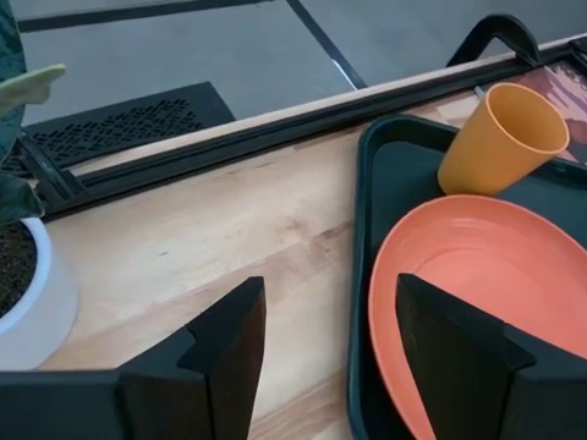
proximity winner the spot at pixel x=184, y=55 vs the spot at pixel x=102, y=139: The spot at pixel x=102, y=139
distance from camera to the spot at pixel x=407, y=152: 1.4 ft
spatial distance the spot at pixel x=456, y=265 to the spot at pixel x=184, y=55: 5.1 ft
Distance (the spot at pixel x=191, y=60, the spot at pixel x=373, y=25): 3.4 ft
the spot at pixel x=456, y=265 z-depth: 1.2 ft
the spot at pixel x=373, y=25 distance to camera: 6.8 ft
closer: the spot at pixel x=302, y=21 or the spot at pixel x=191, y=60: The spot at pixel x=191, y=60
